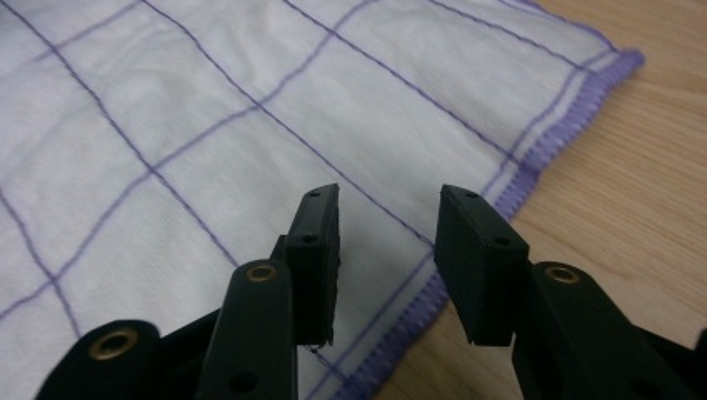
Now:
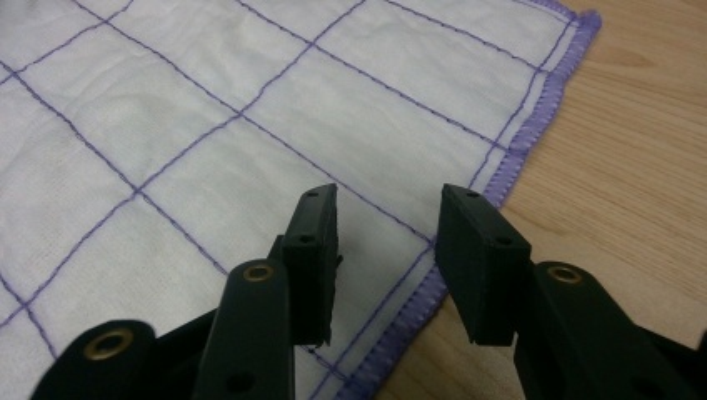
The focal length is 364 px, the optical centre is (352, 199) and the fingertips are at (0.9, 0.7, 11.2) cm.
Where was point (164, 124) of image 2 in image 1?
[183, 105]
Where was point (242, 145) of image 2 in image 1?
[259, 136]
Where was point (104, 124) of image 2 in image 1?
[124, 99]
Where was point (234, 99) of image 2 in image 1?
[254, 89]
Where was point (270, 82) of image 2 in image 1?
[290, 75]
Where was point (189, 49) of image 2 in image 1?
[212, 25]
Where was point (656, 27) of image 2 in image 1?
out of view
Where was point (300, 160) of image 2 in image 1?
[315, 157]
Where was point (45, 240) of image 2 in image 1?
[71, 218]
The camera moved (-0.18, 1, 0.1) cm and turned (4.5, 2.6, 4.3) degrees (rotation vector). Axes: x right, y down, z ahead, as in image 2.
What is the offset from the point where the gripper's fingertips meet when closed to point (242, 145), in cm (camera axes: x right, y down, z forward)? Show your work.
Match in image 1: (259, 136)
Lens distortion: small
With the camera's turn undone = (259, 136) rotated by (-4.5, -2.6, -4.3) degrees = (239, 172)
Shift in y = 172 − 145 = 27 px
Pixels from centre = 172 − 199 = -27 px
Depth = (focal length × move down − pixels from centre × move ahead) / shift = (364 × 1 − (-27) × 0.1) / 27 = (364 − (-2.7)) / 27 = 366.7 / 27 = 13.6 cm
Right of the camera = (x − centre x) × depth / focal length = (242 − 352) × 13.6 / 364 = -4.1 cm
Down from the camera = (y − centre y) × depth / focal length = (145 − 199) × 13.6 / 364 = -2.0 cm
Offset = (right, down, depth) − fingertips = (-4.1, -2.0, 13.6) − (0.9, 0.7, 11.2) = (-5.0, -2.7, 2.4) cm
Between the fingers? no
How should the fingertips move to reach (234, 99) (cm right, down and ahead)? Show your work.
Match in image 1: (254, 89)
Lens distortion: small
With the camera's turn undone = (254, 89) rotated by (-4.5, -2.6, -4.3) degrees = (231, 126)
Shift in y = 126 − 99 = 27 px
Pixels from centre = 126 − 199 = -73 px
Depth = (focal length × move down − pixels from centre × move ahead) / shift = (364 × 1 − (-73) × 0.1) / 27 = (364 − (-7.3)) / 27 = 371.3 / 27 = 13.8 cm
Right of the camera = (x − centre x) × depth / focal length = (234 − 352) × 13.8 / 364 = -4.5 cm
Down from the camera = (y − centre y) × depth / focal length = (99 − 199) × 13.8 / 364 = -3.8 cm
Offset = (right, down, depth) − fingertips = (-4.5, -3.8, 13.8) − (0.9, 0.7, 11.2) = (-5.4, -4.5, 2.6) cm
Between the fingers? no
